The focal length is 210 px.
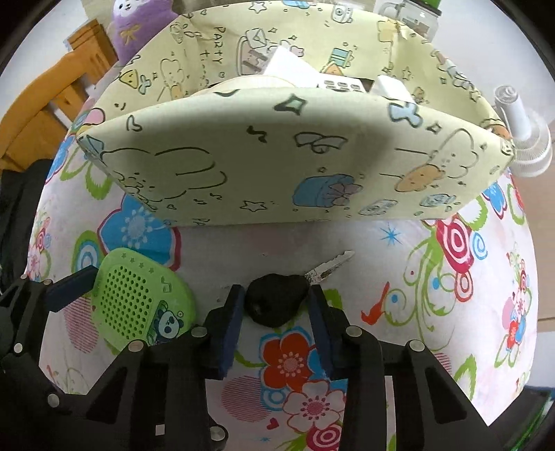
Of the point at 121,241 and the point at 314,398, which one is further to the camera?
the point at 121,241

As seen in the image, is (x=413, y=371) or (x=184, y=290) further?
(x=184, y=290)

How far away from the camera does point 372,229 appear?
13.0 cm

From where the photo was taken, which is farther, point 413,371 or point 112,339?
point 112,339

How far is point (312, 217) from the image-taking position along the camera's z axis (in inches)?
4.49

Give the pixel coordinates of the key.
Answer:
[278,304]

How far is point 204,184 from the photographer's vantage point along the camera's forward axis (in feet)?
0.244

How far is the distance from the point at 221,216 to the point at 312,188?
0.051 meters

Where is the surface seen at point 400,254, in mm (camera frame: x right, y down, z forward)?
(84, 11, 126)

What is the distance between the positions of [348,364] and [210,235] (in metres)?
0.104

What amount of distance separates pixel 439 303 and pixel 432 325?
17 millimetres

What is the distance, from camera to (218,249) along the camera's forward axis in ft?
0.414

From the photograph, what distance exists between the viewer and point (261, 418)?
3.81 inches

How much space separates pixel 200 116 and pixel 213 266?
0.095 m

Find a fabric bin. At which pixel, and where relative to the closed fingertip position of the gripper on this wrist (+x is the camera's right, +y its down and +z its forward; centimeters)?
[278,155], offset (0.0, -6.0, -7.0)

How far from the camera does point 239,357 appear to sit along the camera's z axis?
0.109 metres

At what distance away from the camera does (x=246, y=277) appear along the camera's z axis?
12.2 centimetres

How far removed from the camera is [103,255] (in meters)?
0.123

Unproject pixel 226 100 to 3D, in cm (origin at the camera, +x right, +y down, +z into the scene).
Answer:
(-1.1, -3.1, 4.0)
